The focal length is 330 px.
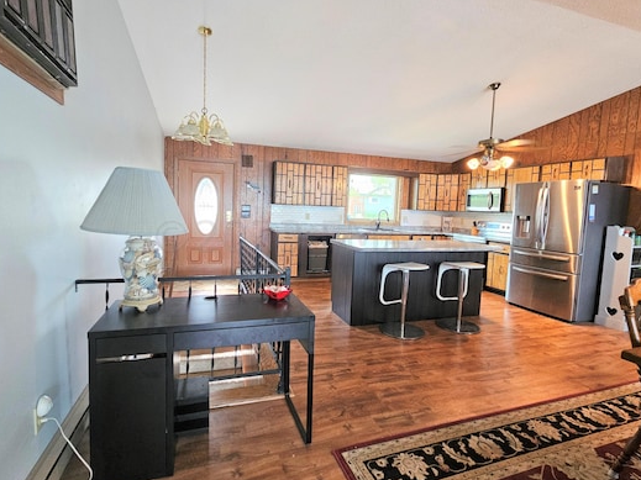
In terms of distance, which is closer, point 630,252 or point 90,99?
point 90,99

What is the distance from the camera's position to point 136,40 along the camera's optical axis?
303cm

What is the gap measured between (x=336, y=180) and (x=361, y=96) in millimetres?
2286

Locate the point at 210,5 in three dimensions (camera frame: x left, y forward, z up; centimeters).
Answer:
(87, 257, 185)

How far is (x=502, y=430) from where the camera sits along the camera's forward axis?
203cm

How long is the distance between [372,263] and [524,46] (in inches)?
103

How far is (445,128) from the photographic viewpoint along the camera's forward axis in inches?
210

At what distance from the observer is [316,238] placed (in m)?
6.16

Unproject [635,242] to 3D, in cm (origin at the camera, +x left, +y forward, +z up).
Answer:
(-370, 401, -2)

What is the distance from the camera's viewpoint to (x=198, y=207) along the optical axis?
230 inches

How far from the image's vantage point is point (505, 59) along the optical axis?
347 cm

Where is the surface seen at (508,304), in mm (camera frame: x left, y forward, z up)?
(-2697, 4874, -921)

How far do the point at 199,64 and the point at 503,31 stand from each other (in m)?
2.94

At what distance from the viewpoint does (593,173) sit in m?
4.48

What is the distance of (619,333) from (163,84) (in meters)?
5.97

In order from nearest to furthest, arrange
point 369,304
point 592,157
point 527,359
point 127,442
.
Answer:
1. point 127,442
2. point 527,359
3. point 369,304
4. point 592,157

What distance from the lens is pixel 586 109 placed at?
4.70 meters

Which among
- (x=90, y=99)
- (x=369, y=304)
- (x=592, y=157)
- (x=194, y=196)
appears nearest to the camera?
(x=90, y=99)

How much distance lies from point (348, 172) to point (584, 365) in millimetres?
4742

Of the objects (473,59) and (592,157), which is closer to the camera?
(473,59)

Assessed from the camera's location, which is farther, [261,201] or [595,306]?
[261,201]

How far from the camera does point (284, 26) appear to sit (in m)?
2.84

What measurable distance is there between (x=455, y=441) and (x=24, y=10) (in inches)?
108
